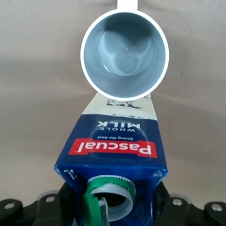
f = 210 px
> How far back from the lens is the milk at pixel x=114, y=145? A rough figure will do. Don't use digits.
six inches
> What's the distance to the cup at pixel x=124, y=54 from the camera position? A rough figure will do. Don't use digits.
eleven inches
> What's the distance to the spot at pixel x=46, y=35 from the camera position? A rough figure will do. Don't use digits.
eleven inches
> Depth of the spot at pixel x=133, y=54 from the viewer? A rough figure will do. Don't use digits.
eleven inches
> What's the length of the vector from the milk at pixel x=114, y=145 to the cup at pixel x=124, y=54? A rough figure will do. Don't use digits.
six inches
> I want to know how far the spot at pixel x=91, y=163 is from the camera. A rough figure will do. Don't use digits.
five inches
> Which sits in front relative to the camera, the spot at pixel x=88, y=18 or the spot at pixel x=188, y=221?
the spot at pixel x=188, y=221
